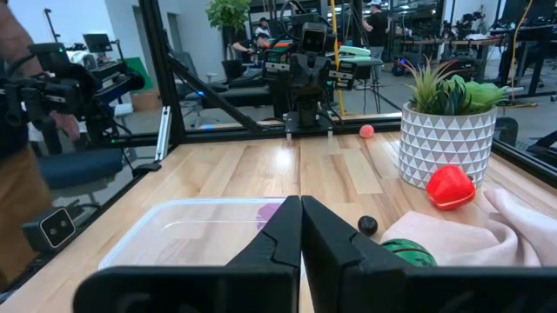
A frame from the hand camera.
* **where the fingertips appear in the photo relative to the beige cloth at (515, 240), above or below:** Above.
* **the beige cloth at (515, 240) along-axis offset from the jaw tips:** 14.2 centimetres.
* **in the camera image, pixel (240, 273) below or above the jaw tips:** Below.
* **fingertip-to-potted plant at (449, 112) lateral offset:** 24.0 centimetres right.
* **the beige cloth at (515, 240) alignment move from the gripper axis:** 23.2 centimetres right and 12.2 centimetres down.
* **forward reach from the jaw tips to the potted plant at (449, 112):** 31.1 centimetres.
